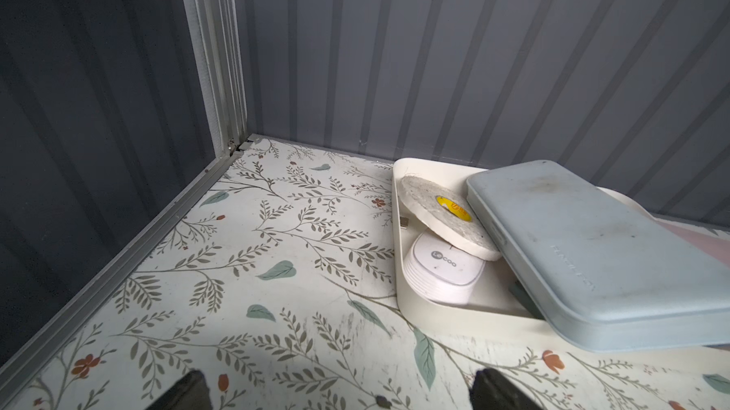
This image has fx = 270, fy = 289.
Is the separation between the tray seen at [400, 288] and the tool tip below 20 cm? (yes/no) yes
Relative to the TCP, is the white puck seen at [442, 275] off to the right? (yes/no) yes
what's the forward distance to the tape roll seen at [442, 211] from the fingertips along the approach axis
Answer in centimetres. 16.2
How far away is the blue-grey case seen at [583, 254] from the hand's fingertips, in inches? 7.0
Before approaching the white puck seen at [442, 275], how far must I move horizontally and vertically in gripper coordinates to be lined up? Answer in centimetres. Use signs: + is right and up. [7.9, -3.5]
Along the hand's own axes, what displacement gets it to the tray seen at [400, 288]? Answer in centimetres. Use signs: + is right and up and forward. [4.6, -4.2, 10.1]
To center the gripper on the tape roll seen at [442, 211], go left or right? right
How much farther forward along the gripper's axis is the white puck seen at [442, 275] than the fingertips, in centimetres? 10.6
